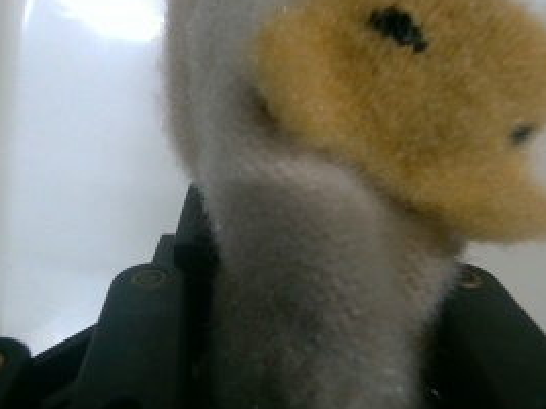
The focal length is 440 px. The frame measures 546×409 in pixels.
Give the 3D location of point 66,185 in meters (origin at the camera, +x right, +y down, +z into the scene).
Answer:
(-0.084, -0.008, 0.175)

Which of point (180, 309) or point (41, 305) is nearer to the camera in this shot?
point (180, 309)

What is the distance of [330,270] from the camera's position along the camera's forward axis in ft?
0.216

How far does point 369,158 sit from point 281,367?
3.5 centimetres

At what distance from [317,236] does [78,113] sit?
0.145 meters

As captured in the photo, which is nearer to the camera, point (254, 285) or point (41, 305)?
point (254, 285)

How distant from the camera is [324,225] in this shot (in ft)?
0.217

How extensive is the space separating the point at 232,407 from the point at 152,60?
0.501 ft

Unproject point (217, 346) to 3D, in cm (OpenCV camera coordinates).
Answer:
(-0.9, 2.4, 7.5)

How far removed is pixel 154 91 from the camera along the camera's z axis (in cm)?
18.4

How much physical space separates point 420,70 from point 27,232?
16.1 cm

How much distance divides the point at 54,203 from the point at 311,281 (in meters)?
0.143

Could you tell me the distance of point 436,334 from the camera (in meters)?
0.073

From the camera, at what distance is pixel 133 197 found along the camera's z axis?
0.182 m

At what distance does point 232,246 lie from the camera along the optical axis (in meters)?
0.074

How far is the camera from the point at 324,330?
0.217 feet

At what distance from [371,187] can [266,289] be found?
23 millimetres

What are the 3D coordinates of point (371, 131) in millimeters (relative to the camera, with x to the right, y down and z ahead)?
(15, -11, 68)

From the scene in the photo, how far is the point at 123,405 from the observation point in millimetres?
53

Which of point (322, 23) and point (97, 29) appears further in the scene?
point (97, 29)

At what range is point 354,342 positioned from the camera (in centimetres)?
6.6
